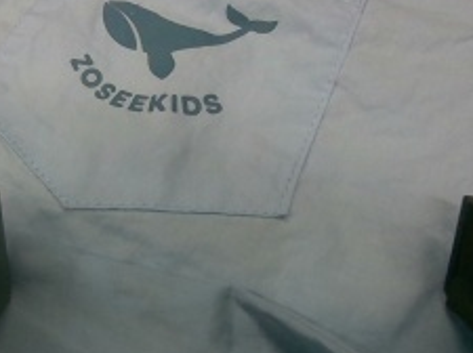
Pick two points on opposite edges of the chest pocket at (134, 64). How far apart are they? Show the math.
Physical span ≈ 8.3 cm
Edges: (18, 24), (316, 127)
Apparent span = √((316 - 18)² + (127 - 24)²) = 315 px
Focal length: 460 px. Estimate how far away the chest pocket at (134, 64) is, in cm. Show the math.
Distance from the camera = focal length · physical span / apparent span = 460 · 8.3 / 315 = 12.1 cm
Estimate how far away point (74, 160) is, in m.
0.10
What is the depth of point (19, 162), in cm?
10.5
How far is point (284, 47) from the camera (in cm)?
11.9
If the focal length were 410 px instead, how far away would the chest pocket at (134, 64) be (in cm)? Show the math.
Distance from the camera = focal length · physical span / apparent span = 410 · 8.3 / 315 = 10.8 cm
